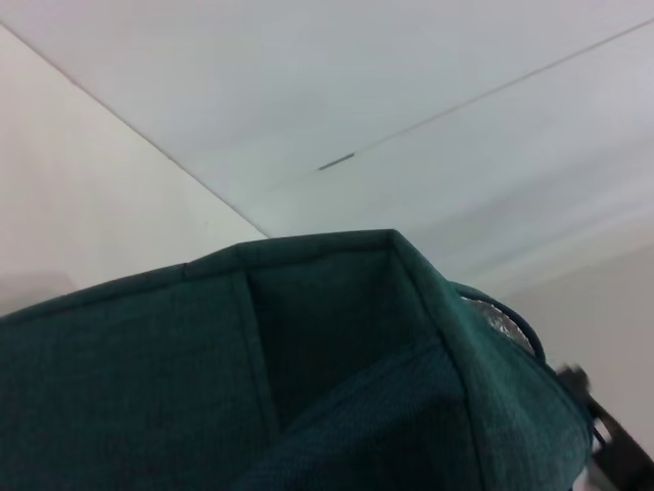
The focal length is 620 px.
Measured from the camera, point [133, 34] is 16.8 inches away.
In camera coordinates, point [511, 171] has a depth of 32.1 inches.
The Euclidean distance from point [106, 208] to point [209, 112] measures 6.1 inches.
The z-distance from the camera to point [209, 112] is 20.8 inches.
The distance from the camera to point [106, 208] is 16.2 inches.
